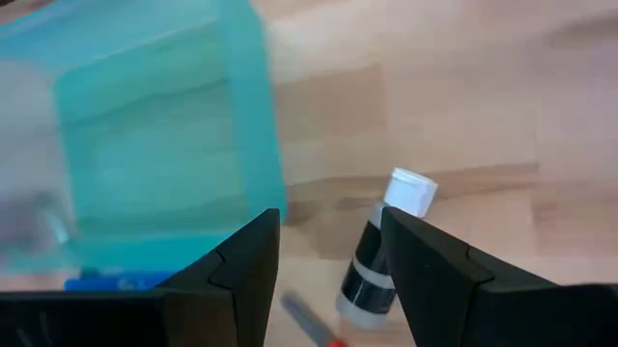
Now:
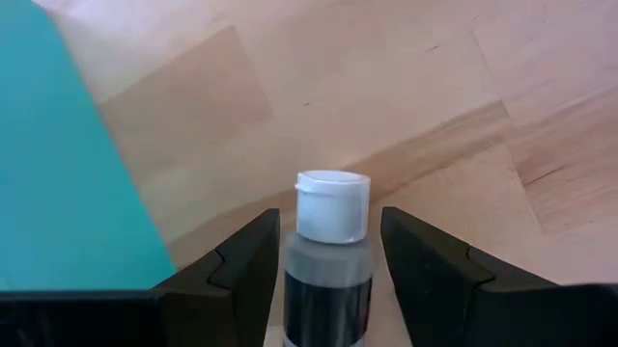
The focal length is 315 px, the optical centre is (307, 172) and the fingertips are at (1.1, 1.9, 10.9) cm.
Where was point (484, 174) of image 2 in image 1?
[510, 206]
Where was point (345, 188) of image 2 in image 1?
[424, 185]
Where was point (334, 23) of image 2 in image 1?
[445, 81]
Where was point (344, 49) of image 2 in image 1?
[446, 99]
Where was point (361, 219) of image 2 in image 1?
[425, 207]
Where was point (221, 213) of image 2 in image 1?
[332, 177]
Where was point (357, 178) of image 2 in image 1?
[430, 182]
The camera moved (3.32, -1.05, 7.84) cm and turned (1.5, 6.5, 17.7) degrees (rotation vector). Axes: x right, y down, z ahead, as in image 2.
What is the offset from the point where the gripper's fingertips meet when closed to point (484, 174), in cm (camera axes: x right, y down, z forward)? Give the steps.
In image 1: (510, 206)
Lens distortion: small, but the shift is too small to rely on once the turn is undone
Depth ~ 12.3 cm
Right of the camera = (x - centre x) * depth / focal length = (484 - 307) * 12.3 / 315 = 6.9 cm
Down from the camera = (y - centre y) * depth / focal length = (174 - 172) * 12.3 / 315 = 0.1 cm
Offset = (right, down, depth) - fingertips = (6.9, 0.1, 12.3) - (1.1, 1.9, 10.9) = (5.8, -1.8, 1.4) cm
Is that point where the fingertips would close? no
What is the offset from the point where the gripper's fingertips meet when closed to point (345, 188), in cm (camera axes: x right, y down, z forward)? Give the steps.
In image 1: (424, 185)
Lens distortion: small
Without the rotation = (424, 185) rotated by (-1.5, -6.5, -17.7) degrees = (385, 163)
Shift in x = 385 - 345 = 40 px
Pixels from centre = 385 - 307 = 78 px
Depth = (focal length * move right - pixels from centre * move ahead) / shift = (315 * 3.32 - 78 * 7.84) / 40 = (1045.8 - 611.52) / 40 = 434.28 / 40 = 10.9 cm
Right of the camera = (x - centre x) * depth / focal length = (345 - 307) * 10.9 / 315 = 1.3 cm
Down from the camera = (y - centre y) * depth / focal length = (188 - 172) * 10.9 / 315 = 0.6 cm
Offset = (right, down, depth) - fingertips = (1.3, 0.6, 10.9) - (1.1, 1.9, 10.9) = (0.2, -1.3, 0.0) cm
Is that point where the fingertips would close? maybe
